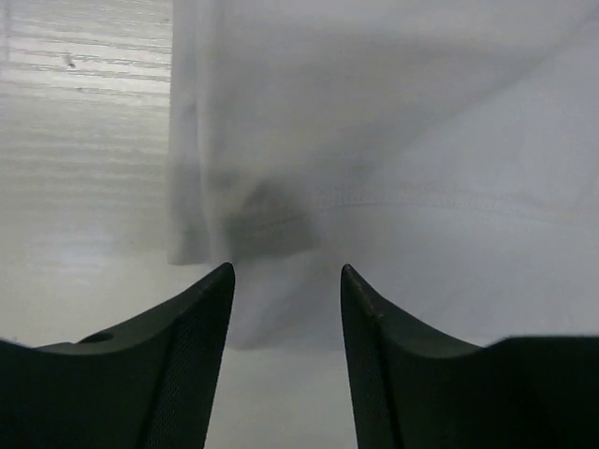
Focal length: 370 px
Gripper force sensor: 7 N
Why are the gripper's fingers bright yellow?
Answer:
They're black, not yellow.
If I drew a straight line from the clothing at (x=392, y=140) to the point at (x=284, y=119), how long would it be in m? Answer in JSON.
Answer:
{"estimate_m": 0.049}
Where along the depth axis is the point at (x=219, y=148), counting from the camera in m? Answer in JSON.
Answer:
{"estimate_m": 0.151}
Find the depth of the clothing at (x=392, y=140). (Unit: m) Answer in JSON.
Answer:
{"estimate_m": 0.163}
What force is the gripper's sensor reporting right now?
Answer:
7 N
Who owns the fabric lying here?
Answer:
I can't tell from a photo who owns it.
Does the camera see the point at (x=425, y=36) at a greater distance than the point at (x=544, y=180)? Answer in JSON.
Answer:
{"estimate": false}
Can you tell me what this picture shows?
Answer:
Two black gripper fingers reach toward a pale grayish cloth with a seam or crease, lying on a light surface with wood-like grain.
